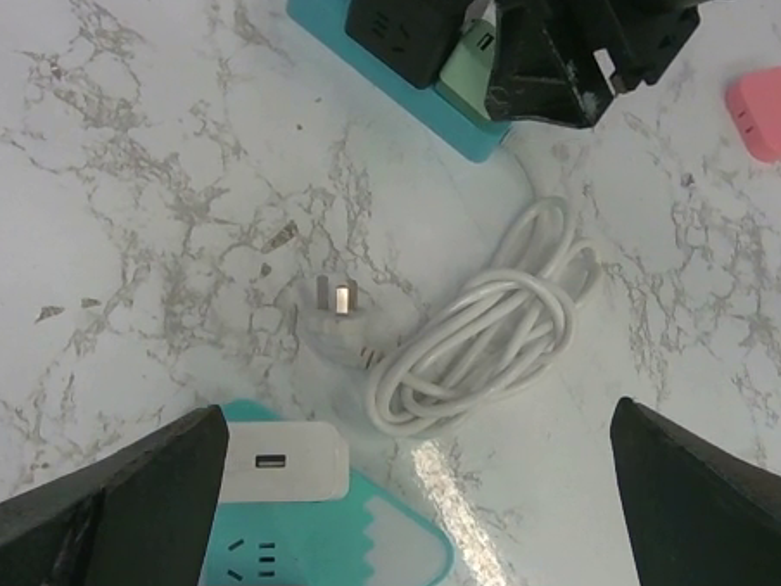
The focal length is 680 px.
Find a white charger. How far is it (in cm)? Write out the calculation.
Position in the image: (279, 460)
Edges: (284, 422), (284, 500)
Size in pixels = 500 - 422 = 78 px
Real size ~ 3.1 cm
Distance = focal length * real size / size in pixels = 680 * 3.1 / 78 = 27.0 cm
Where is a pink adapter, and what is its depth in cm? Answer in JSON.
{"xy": [766, 102], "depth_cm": 48.4}
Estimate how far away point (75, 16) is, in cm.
38.5
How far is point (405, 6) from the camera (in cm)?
34.5
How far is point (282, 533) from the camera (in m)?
0.315
